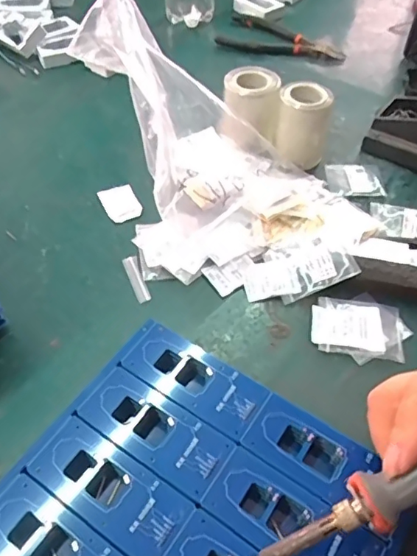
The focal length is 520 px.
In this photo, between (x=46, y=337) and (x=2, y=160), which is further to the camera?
(x=2, y=160)

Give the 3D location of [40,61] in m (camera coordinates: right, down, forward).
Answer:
(-0.200, -0.257, 0.610)

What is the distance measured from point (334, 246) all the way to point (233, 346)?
117mm

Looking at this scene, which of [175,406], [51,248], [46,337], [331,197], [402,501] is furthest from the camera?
[331,197]

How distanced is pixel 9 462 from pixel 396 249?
1.061ft

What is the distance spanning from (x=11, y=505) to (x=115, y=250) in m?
0.206

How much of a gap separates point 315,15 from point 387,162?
0.335 meters

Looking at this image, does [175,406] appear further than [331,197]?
No

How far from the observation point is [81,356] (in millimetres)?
357

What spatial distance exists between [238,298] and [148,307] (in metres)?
0.068

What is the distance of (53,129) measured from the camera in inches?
20.07

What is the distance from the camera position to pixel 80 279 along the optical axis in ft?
1.310

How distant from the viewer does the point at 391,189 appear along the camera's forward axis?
0.490 metres

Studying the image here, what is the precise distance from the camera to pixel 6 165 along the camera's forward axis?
480mm

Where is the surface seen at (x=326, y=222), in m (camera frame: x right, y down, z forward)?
(0.100, -0.047, 0.444)

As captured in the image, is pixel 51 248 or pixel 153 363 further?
pixel 51 248

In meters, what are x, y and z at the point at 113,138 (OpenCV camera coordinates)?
(-0.095, -0.139, 0.515)

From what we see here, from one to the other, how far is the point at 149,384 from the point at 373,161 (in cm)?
32.0

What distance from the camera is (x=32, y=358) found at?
35.4 centimetres

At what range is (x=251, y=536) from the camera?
0.274 m

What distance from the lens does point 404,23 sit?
66.9cm

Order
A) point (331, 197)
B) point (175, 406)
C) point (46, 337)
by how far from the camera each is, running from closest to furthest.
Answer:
point (175, 406)
point (46, 337)
point (331, 197)

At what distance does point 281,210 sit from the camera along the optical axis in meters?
0.446
